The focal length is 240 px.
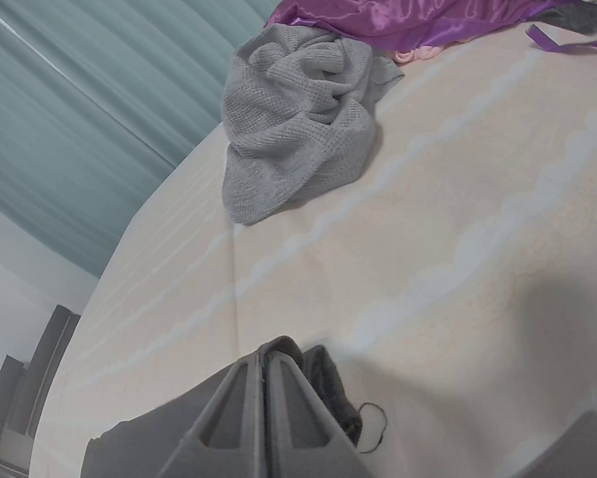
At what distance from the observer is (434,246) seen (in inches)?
4.08

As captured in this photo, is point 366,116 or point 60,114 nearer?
point 366,116

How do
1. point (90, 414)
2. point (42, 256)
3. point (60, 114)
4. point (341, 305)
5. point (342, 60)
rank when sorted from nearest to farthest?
point (341, 305) → point (342, 60) → point (90, 414) → point (60, 114) → point (42, 256)

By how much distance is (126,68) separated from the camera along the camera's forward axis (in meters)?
0.906

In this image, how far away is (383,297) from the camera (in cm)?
10.6

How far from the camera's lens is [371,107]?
0.198m

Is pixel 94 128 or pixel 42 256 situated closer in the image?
pixel 94 128

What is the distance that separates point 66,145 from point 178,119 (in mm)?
860

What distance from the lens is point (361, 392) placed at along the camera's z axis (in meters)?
0.087

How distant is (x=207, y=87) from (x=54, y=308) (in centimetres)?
229.4

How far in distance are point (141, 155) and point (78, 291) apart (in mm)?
1569

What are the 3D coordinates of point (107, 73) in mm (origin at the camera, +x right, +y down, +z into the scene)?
(-1048, -958, 880)

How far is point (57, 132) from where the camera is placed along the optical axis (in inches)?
38.02

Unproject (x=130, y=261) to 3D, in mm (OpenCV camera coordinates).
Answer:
(-438, 63, 519)

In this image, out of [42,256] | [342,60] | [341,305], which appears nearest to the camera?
[341,305]

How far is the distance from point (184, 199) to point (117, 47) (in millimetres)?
1240

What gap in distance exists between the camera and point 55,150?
103.0 centimetres

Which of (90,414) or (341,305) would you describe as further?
(90,414)

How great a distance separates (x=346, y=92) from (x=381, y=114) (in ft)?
0.137

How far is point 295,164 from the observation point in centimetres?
16.9

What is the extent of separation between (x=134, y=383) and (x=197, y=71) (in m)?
1.418

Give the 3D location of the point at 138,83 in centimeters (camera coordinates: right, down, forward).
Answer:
(-87.5, -89.4, 98.0)

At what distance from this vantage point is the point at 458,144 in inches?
4.91
